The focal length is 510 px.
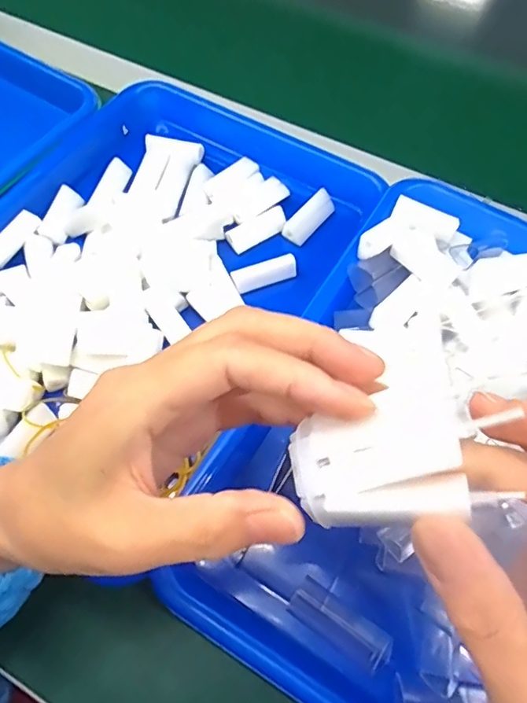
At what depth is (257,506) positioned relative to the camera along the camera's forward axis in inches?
6.37

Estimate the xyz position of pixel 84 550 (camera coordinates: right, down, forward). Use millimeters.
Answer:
(-59, 66, 169)

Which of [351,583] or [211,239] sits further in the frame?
[211,239]

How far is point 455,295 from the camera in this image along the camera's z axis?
32.7 centimetres

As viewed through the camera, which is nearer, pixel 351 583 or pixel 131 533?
pixel 131 533

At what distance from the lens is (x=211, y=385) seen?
6.40 inches

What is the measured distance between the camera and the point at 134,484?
0.170 metres

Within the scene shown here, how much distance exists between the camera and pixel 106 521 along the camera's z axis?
0.551 ft

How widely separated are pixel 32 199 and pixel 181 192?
0.368 feet

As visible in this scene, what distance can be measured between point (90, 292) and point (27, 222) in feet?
0.268

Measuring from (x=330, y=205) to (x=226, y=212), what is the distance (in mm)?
81

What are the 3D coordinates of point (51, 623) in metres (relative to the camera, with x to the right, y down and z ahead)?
(-0.110, 0.141, 0.263)

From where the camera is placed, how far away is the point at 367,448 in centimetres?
16.7

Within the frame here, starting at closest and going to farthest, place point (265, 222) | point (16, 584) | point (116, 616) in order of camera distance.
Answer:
1. point (16, 584)
2. point (116, 616)
3. point (265, 222)

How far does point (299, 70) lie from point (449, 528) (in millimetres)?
2521

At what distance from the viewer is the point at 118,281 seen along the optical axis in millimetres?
343

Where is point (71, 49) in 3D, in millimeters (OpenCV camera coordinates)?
(-202, -317, 533)

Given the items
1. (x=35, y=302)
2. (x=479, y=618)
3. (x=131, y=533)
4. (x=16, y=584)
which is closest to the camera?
(x=479, y=618)

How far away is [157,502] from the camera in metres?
0.168

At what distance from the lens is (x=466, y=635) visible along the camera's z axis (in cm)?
14.5

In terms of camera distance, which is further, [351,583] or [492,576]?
[351,583]

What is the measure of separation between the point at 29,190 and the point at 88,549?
1.013ft

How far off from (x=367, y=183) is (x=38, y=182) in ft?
0.820
